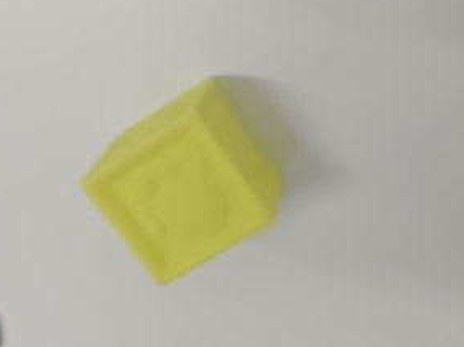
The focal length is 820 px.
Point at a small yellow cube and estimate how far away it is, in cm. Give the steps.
Location: (184, 184)
Opposite edges: (119, 233), (252, 139)
Size in pixels = sqrt((252 - 119)^2 + (233 - 139)^2) = 163 px
Physical size: about 6.6 cm
Depth = focal length * physical size / size in pixels = 820 * 6.6 / 163 = 33.2 cm
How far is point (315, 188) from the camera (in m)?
0.365
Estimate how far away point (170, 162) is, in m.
0.311
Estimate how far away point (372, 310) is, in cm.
38.3
